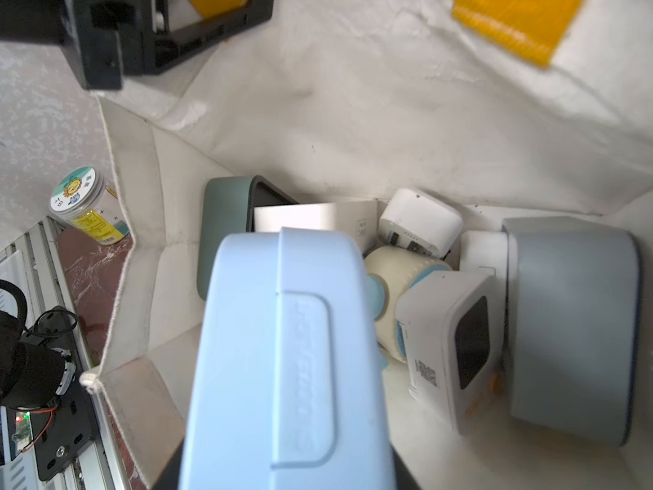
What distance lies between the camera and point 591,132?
0.413 feet

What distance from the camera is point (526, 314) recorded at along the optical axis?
171 millimetres

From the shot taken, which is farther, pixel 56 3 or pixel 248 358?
pixel 56 3

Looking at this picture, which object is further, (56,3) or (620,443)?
(620,443)

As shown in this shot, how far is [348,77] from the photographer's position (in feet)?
0.636

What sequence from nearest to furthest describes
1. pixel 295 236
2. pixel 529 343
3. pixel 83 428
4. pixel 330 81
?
pixel 295 236, pixel 529 343, pixel 330 81, pixel 83 428

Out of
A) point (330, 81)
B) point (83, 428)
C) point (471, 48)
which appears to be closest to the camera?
point (471, 48)

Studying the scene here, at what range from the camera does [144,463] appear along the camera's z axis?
0.132m

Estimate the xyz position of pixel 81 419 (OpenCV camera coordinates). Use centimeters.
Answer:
(-27.9, 18.6, 30.9)

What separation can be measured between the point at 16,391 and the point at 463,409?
1.390 feet

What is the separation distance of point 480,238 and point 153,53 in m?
0.240

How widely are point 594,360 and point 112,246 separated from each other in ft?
1.773

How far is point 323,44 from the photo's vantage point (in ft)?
0.580

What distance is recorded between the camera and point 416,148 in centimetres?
23.3

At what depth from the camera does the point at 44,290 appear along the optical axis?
1.371ft

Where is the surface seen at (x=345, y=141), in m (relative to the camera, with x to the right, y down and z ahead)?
(0.013, -0.076, 0.243)

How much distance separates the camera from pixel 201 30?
5.21 inches

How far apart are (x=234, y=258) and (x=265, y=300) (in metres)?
0.014

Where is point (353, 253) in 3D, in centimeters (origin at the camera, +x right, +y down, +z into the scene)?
(0.6, 0.2, 8.1)

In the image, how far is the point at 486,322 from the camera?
224 mm

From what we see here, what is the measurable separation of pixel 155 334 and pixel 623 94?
8.77 inches

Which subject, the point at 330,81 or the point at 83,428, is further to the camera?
the point at 83,428

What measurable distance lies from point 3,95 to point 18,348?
0.357 metres
